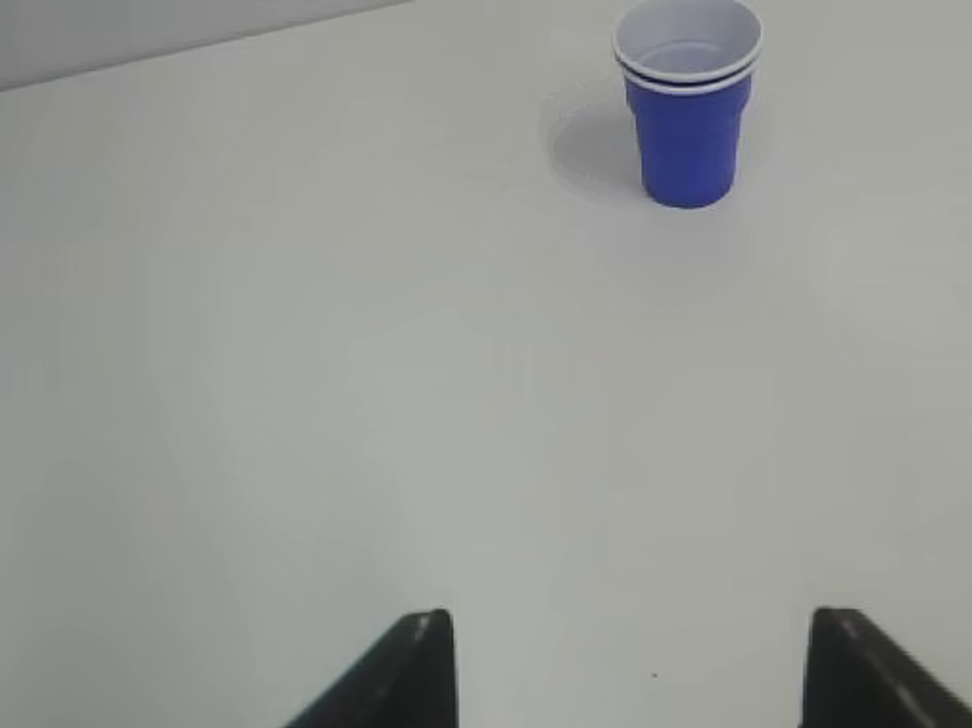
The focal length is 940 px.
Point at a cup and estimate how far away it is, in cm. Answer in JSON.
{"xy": [684, 52], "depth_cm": 48.7}
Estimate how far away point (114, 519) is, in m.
0.41
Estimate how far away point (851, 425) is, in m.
0.42
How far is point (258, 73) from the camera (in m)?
0.60
